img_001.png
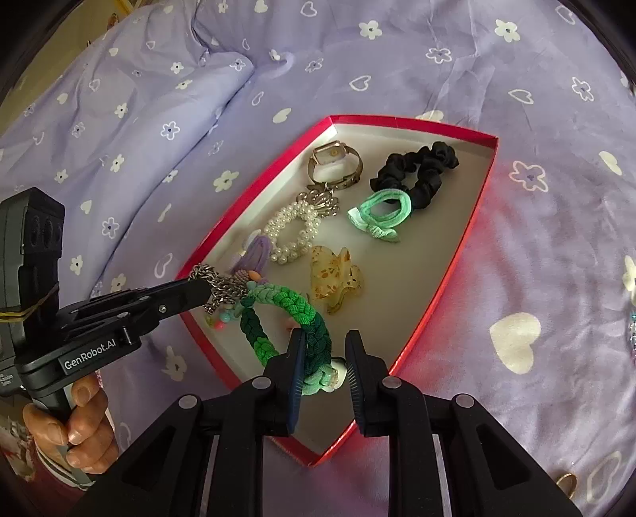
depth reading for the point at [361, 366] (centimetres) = 9.2
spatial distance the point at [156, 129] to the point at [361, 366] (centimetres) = 59.1
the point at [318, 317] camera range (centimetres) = 12.8
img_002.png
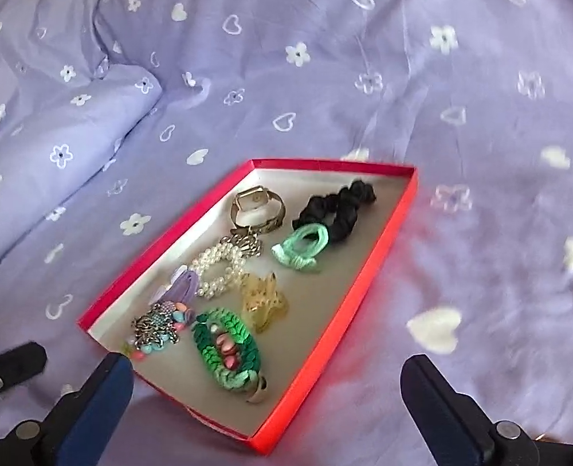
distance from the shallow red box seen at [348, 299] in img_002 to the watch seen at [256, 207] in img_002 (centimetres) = 20.0
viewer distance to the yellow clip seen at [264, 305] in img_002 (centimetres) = 24.7
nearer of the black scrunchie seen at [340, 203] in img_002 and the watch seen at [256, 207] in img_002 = black scrunchie
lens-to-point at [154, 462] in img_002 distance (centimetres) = 15.7
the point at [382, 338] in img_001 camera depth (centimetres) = 14.6
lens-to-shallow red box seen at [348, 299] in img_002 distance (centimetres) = 22.1
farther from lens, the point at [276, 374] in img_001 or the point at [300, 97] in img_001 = point at [300, 97] in img_001
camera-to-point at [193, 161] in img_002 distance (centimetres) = 52.5
